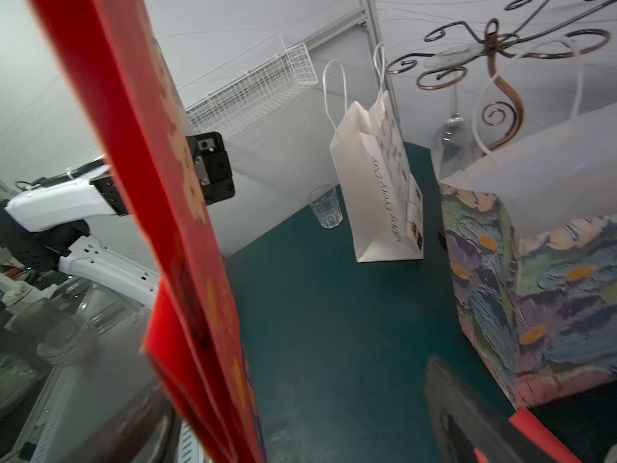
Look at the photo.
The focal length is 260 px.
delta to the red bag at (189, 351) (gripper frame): 1.1 in to the left, 1.4 in up and 0.8 in back.
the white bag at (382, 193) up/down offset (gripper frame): 3.2 in down.
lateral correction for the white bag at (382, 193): Right.
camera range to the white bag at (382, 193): 19.3 in.
